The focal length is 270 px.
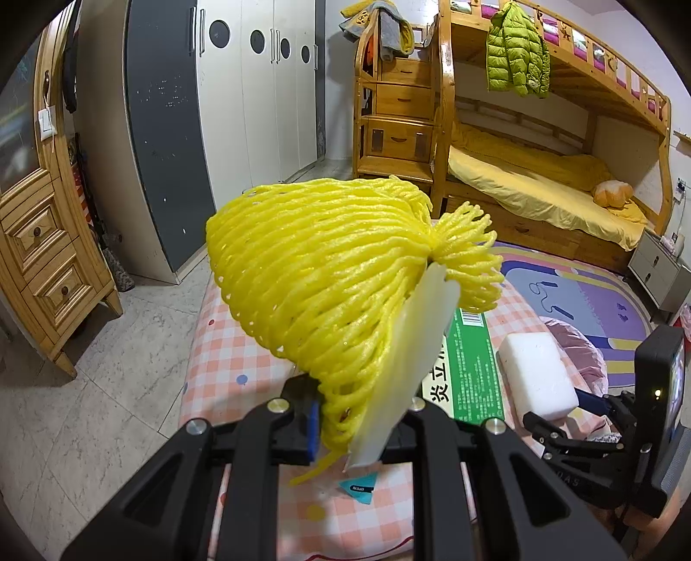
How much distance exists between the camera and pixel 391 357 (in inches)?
3.26

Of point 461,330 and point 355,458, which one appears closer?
point 355,458

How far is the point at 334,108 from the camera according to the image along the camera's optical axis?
2233mm

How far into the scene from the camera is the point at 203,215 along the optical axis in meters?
1.08

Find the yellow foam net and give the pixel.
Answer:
(328, 284)

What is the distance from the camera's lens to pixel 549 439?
13.4cm

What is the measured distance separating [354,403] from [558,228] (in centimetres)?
165.3

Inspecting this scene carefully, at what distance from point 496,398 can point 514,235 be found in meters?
1.41

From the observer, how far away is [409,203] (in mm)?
107

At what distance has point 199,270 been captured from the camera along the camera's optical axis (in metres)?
1.09

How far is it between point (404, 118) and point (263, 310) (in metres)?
1.92

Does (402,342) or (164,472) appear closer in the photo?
(164,472)

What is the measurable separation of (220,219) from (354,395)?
84 mm

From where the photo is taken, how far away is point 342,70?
195.2 cm

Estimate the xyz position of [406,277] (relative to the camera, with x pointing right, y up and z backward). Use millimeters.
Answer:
(22, 5, -92)

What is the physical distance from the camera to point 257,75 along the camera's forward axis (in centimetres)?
110.2

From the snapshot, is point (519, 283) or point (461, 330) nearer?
point (461, 330)

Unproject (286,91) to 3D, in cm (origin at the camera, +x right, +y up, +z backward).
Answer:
(-41.0, 142.2, -146.2)
